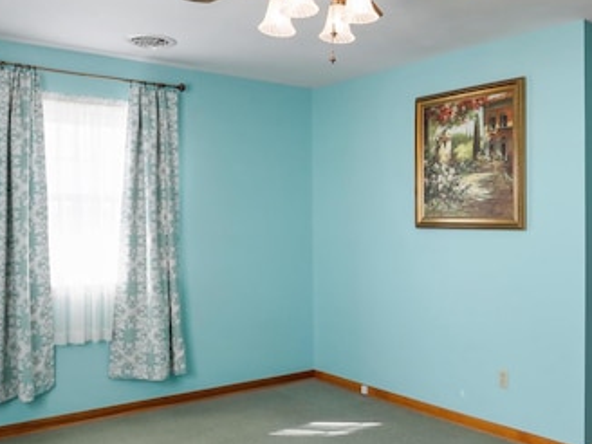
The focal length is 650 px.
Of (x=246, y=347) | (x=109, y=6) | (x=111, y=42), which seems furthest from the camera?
(x=246, y=347)

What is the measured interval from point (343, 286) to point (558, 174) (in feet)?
7.31

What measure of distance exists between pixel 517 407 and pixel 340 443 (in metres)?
1.11

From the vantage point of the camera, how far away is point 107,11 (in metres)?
3.72

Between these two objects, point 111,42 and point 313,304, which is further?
point 313,304

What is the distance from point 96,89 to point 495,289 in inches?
119

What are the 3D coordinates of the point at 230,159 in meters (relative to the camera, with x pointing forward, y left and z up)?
(5.30, 0.50, 0.49)

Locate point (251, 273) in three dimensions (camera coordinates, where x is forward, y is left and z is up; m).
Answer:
(5.41, 0.34, -0.42)

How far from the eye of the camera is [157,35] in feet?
13.7

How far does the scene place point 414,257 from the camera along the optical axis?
4.66 m

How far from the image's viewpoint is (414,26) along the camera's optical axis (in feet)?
12.3

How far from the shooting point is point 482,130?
13.5 ft

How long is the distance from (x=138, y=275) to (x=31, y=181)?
0.93 meters

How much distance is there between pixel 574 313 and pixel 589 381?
1.30 feet

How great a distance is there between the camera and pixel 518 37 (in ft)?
12.8

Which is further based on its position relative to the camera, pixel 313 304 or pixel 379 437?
pixel 313 304

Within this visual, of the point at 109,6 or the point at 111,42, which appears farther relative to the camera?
the point at 111,42

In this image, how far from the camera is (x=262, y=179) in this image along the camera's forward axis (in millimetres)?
5470

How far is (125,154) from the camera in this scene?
4818 millimetres

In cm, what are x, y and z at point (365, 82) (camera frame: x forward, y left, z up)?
(516, -56, 110)

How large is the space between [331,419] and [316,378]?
119 cm

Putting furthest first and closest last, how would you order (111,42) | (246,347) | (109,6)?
1. (246,347)
2. (111,42)
3. (109,6)

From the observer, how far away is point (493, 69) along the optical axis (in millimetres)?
4050
